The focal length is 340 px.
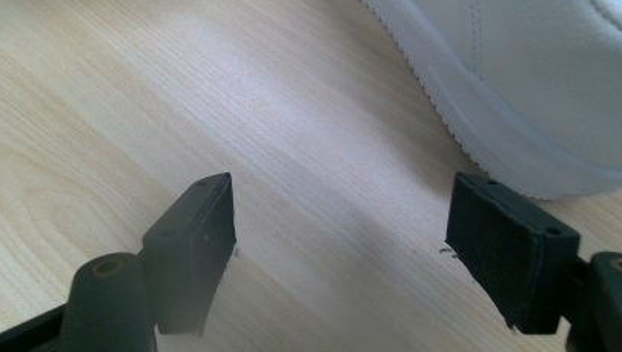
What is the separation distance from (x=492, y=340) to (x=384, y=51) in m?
0.137

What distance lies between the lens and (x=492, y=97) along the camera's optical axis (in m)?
0.121

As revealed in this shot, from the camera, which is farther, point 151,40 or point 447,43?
point 151,40

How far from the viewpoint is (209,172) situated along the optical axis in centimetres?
14.5

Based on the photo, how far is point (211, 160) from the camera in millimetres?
146

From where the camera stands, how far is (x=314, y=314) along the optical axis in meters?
0.134

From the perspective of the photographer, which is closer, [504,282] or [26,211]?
[504,282]

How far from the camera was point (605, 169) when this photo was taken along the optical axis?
0.111m

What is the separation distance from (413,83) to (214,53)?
3.81 inches

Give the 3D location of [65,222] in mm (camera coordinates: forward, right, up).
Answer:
(137, -101, -19)

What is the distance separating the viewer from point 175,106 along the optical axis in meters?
0.151

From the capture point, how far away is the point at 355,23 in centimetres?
16.6

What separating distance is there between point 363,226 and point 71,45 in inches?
6.25

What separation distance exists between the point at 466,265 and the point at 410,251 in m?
0.051

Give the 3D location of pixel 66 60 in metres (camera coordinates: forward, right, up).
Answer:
(0.153, -0.113, 0.053)

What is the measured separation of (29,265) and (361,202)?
0.449ft

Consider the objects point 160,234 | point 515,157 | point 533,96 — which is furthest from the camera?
point 515,157

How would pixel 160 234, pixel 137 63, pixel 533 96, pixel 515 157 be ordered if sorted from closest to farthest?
pixel 160 234
pixel 533 96
pixel 515 157
pixel 137 63

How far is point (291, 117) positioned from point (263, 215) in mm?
46

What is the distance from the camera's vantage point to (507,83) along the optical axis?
0.112 metres

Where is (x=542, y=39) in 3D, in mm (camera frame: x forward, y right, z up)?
(93, 66, 39)

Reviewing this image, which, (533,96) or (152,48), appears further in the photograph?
(152,48)

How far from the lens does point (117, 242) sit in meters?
0.136
